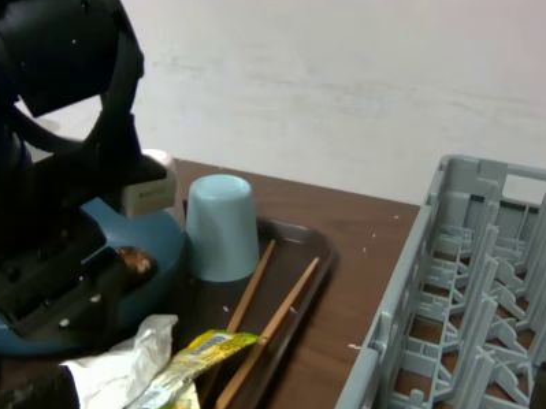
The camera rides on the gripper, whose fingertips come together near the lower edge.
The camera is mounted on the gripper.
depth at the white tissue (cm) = 26.6
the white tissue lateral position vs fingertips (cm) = left by 11.7
